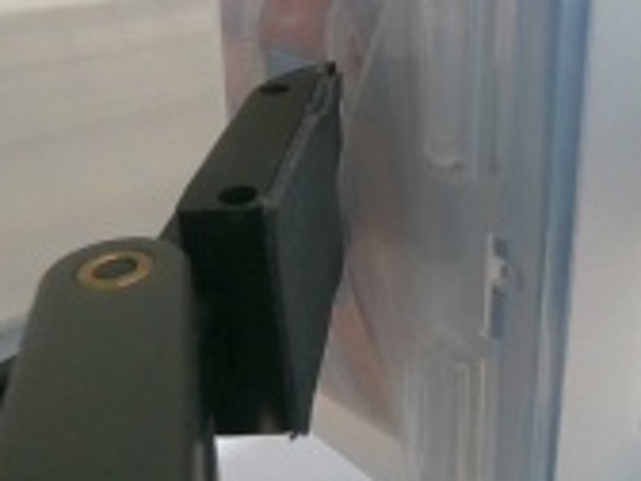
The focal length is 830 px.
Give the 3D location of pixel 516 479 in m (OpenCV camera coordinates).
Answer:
(0.028, 0.034, 0.119)

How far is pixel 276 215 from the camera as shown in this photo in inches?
3.17

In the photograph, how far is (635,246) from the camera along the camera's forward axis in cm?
12.8

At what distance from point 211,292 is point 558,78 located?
1.74 inches

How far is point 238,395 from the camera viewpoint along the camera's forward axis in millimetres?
86

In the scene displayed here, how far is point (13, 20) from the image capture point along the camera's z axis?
0.37 metres

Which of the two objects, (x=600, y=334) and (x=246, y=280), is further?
(x=600, y=334)

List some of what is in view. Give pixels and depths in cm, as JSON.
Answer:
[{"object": "side latches", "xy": [471, 70], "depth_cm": 9.6}]

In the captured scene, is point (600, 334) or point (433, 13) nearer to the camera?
point (433, 13)

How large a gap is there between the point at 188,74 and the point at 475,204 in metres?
0.32

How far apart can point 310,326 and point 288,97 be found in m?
0.03

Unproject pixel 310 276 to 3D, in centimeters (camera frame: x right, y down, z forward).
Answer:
(-0.1, 0.4, 9.5)

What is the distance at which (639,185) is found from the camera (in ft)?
0.40

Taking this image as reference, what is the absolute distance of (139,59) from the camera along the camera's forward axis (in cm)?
39.1

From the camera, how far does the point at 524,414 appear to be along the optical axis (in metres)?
0.11

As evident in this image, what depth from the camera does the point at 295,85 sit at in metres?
0.11

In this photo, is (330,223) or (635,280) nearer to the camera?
(330,223)

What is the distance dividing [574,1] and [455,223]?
32mm
